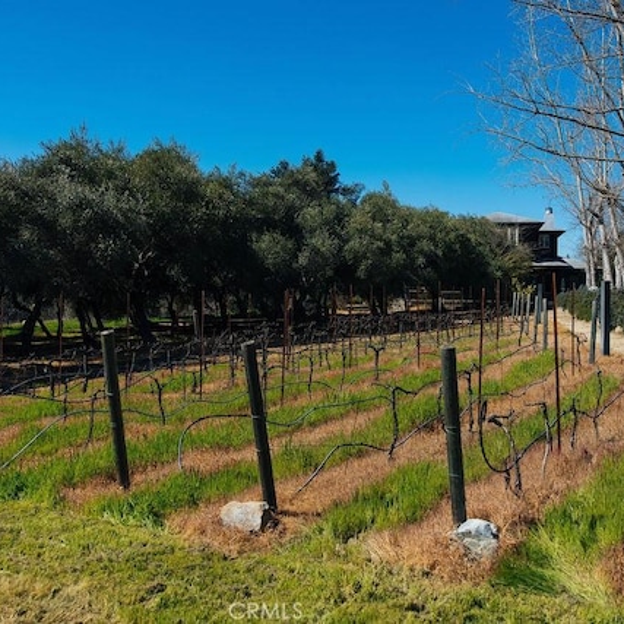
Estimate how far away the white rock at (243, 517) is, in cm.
363.5
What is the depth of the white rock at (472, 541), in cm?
318.4
